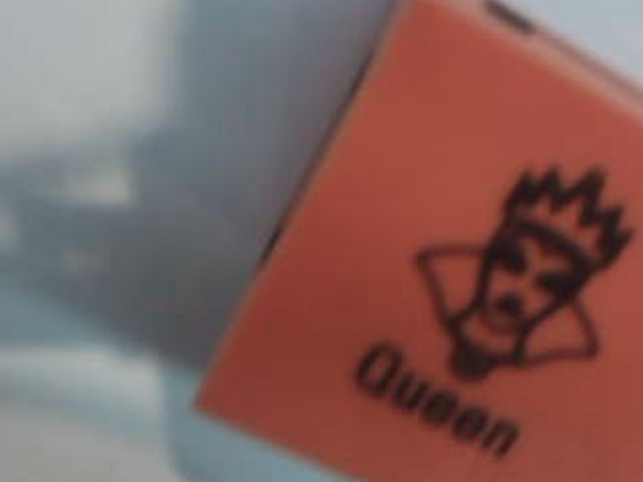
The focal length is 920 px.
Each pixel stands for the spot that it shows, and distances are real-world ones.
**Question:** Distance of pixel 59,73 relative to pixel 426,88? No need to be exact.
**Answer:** 0.07 meters

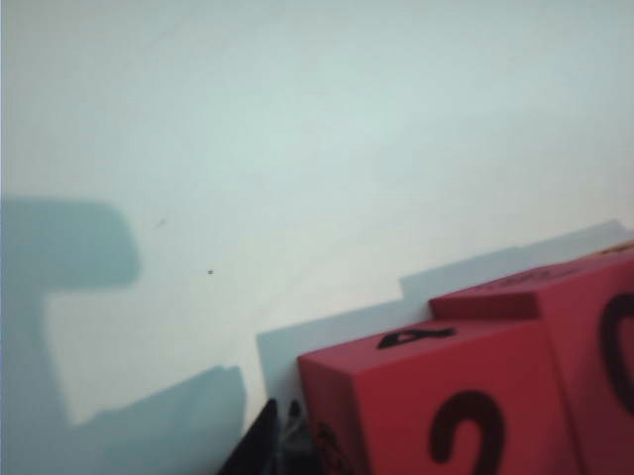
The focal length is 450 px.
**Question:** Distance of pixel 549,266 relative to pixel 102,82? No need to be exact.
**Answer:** 0.16 meters

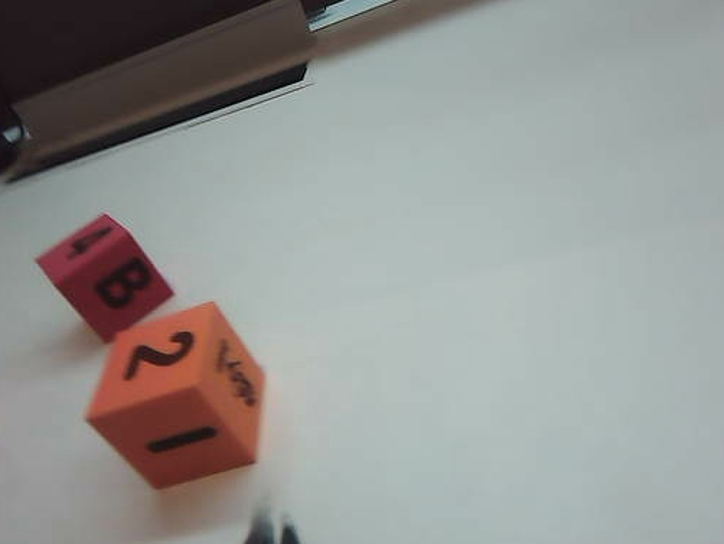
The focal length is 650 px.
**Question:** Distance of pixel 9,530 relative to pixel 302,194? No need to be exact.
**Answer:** 0.26 meters

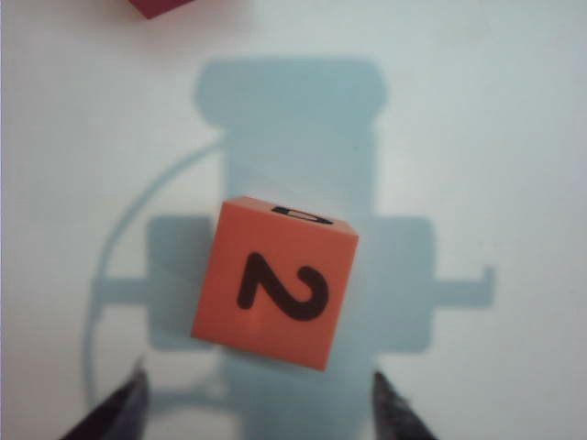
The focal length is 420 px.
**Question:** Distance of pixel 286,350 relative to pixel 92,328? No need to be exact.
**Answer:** 0.11 meters

